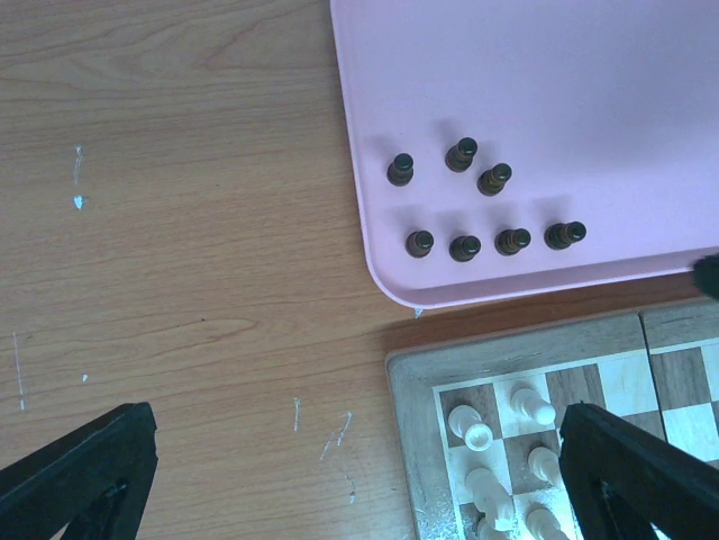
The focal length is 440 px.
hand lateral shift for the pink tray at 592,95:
right: 14.6 cm
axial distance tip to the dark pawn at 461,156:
18.3 cm
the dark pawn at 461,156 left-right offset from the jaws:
right: 5.8 cm
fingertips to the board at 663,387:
22.3 cm
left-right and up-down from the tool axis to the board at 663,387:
right: 16.8 cm, then down: 8.6 cm
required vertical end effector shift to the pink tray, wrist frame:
up: 5.7 cm
